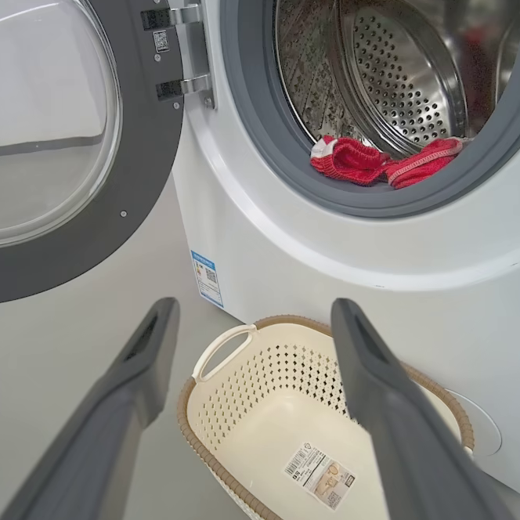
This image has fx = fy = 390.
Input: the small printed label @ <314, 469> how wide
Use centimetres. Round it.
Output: 5 centimetres.
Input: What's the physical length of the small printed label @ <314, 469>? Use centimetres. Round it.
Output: 8 centimetres.
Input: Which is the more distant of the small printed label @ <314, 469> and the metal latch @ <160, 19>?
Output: The small printed label.
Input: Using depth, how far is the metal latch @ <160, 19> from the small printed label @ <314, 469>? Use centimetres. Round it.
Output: 58 centimetres.
